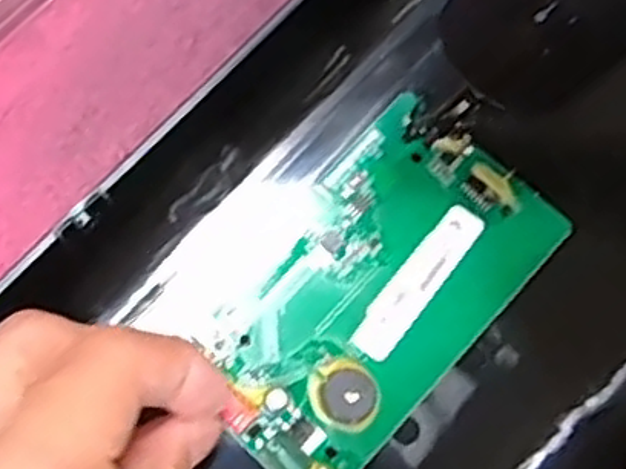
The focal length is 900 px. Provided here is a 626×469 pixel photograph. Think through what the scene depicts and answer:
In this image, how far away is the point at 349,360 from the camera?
24.8 centimetres

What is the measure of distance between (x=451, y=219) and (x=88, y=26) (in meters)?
0.122

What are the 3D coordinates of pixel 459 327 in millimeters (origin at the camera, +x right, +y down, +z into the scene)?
(39, 25, 257)

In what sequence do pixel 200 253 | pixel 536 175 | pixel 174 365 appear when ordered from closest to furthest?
pixel 174 365, pixel 200 253, pixel 536 175

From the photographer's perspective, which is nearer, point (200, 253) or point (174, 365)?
point (174, 365)

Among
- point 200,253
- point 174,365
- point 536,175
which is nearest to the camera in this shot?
point 174,365

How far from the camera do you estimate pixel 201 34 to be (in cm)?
27.7

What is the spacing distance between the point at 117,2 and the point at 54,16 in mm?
20

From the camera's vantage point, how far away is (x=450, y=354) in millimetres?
255

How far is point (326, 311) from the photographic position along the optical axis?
0.251 m

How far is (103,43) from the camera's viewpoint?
0.881 ft

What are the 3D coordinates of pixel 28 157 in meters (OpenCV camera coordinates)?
(-0.084, -0.023, 0.258)

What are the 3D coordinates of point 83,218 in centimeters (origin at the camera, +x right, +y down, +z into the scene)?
(-5.3, -0.4, 20.3)

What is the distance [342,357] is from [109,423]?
0.322 ft

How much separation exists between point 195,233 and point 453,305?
0.073m

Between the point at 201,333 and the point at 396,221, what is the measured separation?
0.063 metres

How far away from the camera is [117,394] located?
0.165 metres

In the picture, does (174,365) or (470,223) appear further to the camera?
(470,223)

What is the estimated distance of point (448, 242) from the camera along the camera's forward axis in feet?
0.857

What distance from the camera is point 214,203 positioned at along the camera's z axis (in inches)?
10.20

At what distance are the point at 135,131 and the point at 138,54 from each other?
0.99 inches

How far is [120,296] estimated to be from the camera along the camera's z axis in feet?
0.820

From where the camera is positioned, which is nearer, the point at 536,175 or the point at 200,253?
the point at 200,253
